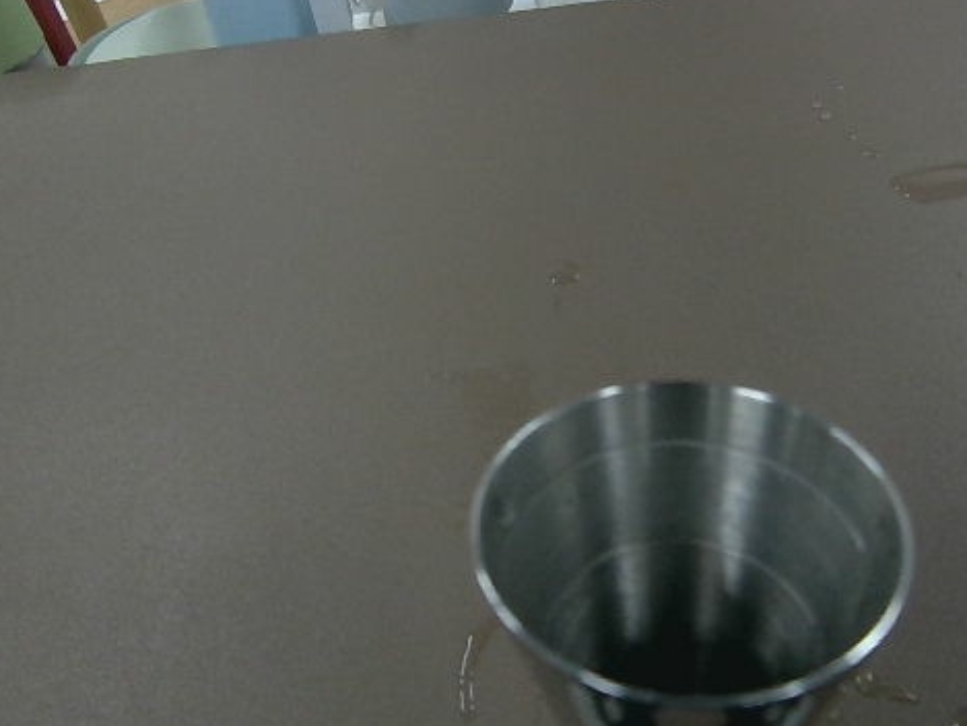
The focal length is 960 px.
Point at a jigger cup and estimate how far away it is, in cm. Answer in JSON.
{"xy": [693, 549], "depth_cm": 19.8}
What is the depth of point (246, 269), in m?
0.348
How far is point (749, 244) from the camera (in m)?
0.329
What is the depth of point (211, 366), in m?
0.311
